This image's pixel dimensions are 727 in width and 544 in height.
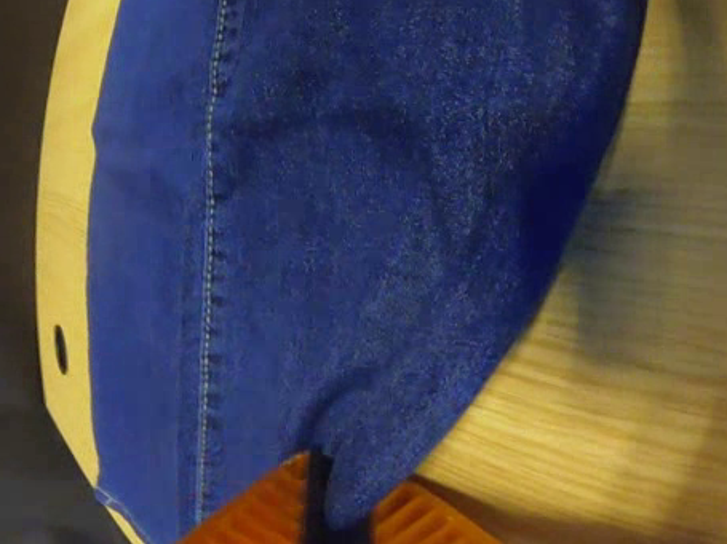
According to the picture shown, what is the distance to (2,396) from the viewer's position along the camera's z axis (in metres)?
0.556

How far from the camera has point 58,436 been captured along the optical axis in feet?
2.002

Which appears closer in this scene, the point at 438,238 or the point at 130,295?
the point at 438,238

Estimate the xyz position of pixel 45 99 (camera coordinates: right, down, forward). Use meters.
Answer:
(-0.403, -0.247, 0.525)

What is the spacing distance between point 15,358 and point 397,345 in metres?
0.658

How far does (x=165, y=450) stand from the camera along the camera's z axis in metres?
0.250

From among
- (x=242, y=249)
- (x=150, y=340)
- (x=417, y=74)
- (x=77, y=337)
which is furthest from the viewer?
(x=77, y=337)

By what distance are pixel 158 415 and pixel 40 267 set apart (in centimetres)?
42.5

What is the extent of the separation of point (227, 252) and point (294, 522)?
113 mm

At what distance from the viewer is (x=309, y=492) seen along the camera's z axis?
0.119m

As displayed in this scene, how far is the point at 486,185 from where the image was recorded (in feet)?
0.363

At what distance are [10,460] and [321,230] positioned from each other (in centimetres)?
69.7

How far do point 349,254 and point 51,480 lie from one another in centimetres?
71.8

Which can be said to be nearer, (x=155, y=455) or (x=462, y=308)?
(x=462, y=308)

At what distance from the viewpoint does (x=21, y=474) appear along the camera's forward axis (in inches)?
21.70

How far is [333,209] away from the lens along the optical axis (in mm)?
143

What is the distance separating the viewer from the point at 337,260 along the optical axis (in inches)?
5.66

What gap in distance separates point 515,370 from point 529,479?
3.3 centimetres

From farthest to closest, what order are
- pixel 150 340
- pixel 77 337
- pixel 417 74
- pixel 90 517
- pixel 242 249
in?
pixel 90 517 > pixel 77 337 > pixel 150 340 > pixel 242 249 > pixel 417 74

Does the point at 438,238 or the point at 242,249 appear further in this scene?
the point at 242,249

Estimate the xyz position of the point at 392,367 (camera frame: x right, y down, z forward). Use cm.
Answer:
(0.8, 2.9, 13.4)

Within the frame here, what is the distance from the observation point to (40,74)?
20.07 inches

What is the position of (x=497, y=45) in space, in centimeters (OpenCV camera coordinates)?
(3.1, -5.8, 10.2)
